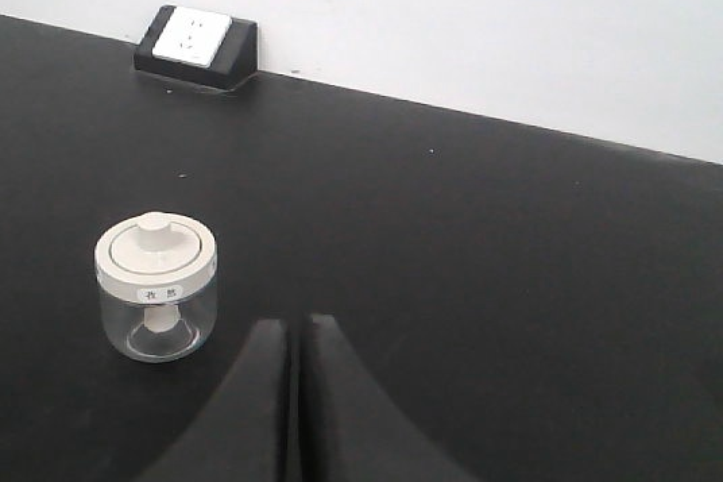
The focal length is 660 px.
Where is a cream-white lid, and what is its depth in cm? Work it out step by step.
Pixel: (154, 257)
Edge pixels: (95, 257), (215, 257)
Apparent size = 215 − 95 = 120 px
True size ≈ 7.8 cm
Distance = focal length × true size ÷ apparent size = 660 × 7.8 ÷ 120 = 42.9 cm
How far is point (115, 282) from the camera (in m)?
0.42
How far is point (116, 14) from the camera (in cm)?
100.0
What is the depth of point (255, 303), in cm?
52.8
